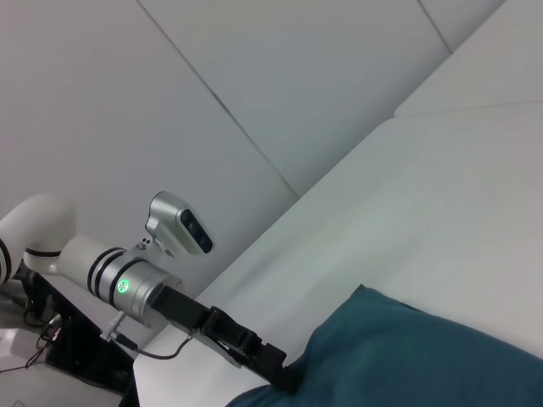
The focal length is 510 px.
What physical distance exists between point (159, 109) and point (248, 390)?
491 mm

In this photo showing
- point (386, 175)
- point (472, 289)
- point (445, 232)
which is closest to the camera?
point (472, 289)

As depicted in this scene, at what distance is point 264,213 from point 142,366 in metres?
0.33

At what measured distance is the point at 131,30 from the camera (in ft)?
2.65

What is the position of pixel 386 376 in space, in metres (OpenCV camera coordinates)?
(0.086, 0.133, 0.405)

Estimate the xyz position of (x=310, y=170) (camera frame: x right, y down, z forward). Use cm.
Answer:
(6.3, -6.6, 95.8)

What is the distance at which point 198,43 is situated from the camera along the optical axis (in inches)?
33.38

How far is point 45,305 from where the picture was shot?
1879mm

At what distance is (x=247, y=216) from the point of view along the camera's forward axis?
92.9 cm

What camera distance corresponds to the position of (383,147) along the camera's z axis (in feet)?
2.74

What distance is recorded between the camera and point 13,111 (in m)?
0.76

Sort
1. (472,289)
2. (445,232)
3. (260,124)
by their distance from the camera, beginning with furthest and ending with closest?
(260,124)
(445,232)
(472,289)

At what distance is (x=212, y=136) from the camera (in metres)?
0.88

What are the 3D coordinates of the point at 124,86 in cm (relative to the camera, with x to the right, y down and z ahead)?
(-24.0, -19.0, 81.9)

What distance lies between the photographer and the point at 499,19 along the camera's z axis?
931 millimetres

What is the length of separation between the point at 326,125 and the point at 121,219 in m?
0.40

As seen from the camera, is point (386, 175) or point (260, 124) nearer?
point (386, 175)

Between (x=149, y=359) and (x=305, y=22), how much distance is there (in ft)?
2.02

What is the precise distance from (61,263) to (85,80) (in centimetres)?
34.9

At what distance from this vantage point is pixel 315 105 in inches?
36.82

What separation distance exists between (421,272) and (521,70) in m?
0.37

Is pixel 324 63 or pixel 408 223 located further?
pixel 324 63

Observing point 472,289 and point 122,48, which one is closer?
point 472,289
